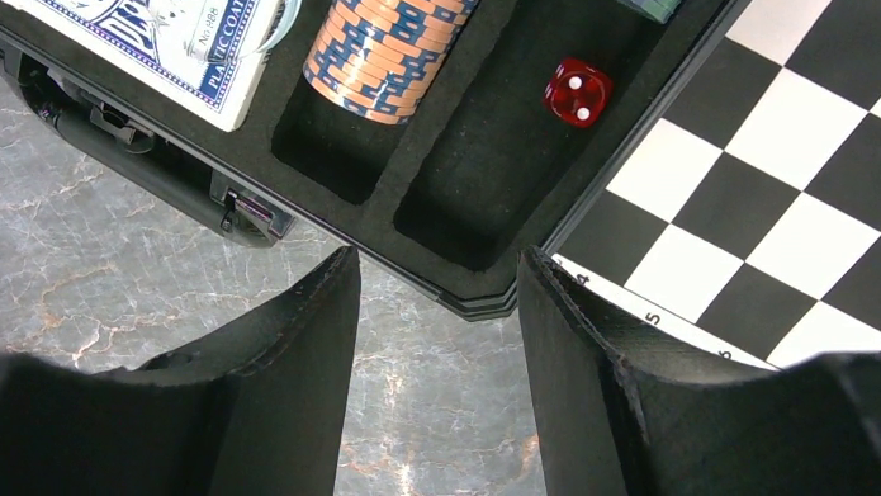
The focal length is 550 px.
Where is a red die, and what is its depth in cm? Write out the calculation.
Location: (582, 86)
Opposite edges: (563, 120), (593, 67)
Apparent size = sqrt((593 - 563)^2 + (120 - 67)^2) = 61 px
Real size: about 2.0 cm
Distance = focal length * real size / apparent size = 550 * 2.0 / 61 = 18.0 cm
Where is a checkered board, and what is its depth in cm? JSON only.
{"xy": [780, 232], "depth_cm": 22.9}
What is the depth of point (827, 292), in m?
0.235
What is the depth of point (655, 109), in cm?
17.0
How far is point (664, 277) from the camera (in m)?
0.246
